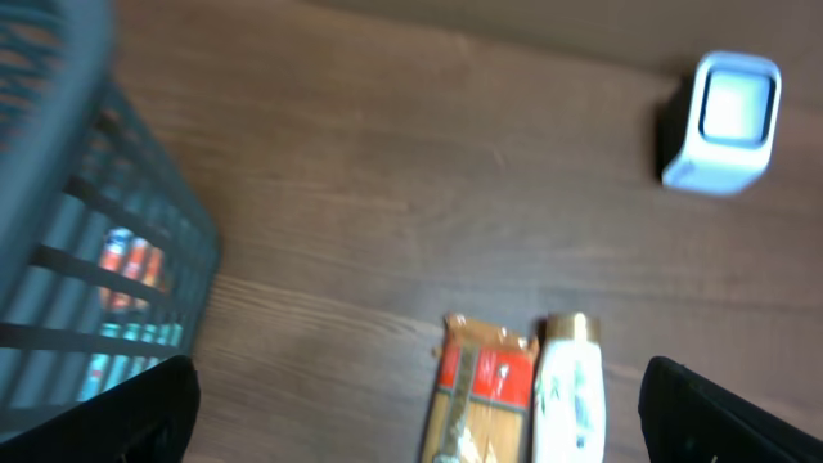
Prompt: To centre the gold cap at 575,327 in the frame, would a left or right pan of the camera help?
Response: right

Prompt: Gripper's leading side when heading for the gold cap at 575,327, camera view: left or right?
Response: right

